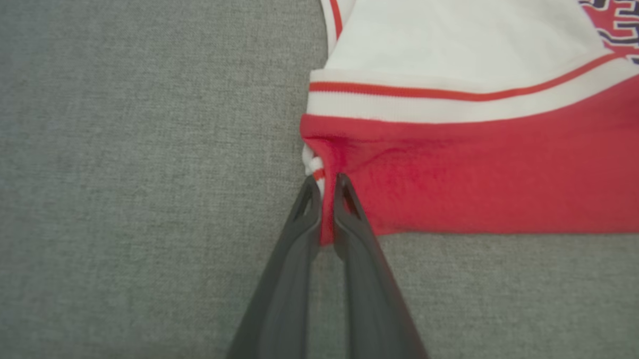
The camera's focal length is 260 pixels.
Q: From where this photo was taken, how far away is the garment near x=483, y=187? Answer in a sentence.
A: The range from the camera to the garment near x=483, y=187 is 10.7cm.
Q: Out of pixel x=306, y=223 and pixel x=278, y=209, which one is the farther away? Answer in a sentence.
A: Between pixel x=306, y=223 and pixel x=278, y=209, the object deeper in the scene is pixel x=278, y=209.
Q: Checking: how far is pixel x=226, y=48 from my camera right now? Answer in a sentence.
A: From the viewpoint of this photo, pixel x=226, y=48 is 12.0cm away.
Q: Does pixel x=239, y=150 fall at a range of less than 15cm from the camera? Reply YES or NO.
A: YES.
Q: What is the depth value of pixel x=223, y=322? Answer in a sentence.
A: In camera coordinates, pixel x=223, y=322 has a depth of 9.6cm.
Q: Estimate the distance between the camera and pixel x=100, y=321. Answer in a sentence.
A: The z-distance from the camera to pixel x=100, y=321 is 9.3cm.
Q: Tell me the distance from the viewpoint to pixel x=147, y=192. Answer in a sentence.
A: Pixel x=147, y=192 lies at roughly 10.3cm from the camera.
